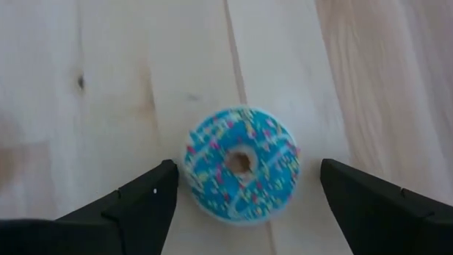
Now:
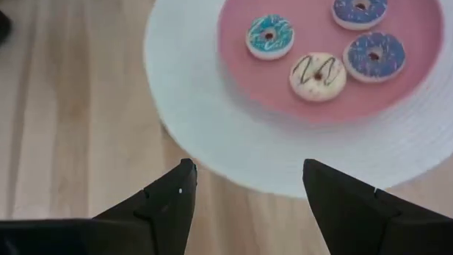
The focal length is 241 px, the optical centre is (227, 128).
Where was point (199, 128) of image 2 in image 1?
out of view
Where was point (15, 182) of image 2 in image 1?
out of view
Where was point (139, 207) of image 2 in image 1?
on the gripper
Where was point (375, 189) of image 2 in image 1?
on the gripper
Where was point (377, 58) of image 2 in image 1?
out of view
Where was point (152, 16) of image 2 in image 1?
out of view
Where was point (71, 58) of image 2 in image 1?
out of view
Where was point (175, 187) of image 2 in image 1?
on the gripper
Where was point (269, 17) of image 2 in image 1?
out of view
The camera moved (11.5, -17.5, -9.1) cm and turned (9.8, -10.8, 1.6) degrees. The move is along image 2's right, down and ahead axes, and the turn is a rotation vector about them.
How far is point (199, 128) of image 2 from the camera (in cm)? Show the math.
Match in image 1: out of view, so can't triangulate
Depth ≈ 23.9 cm
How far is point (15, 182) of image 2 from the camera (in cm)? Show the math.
Match in image 1: out of view, so can't triangulate
Depth ≈ 26.2 cm
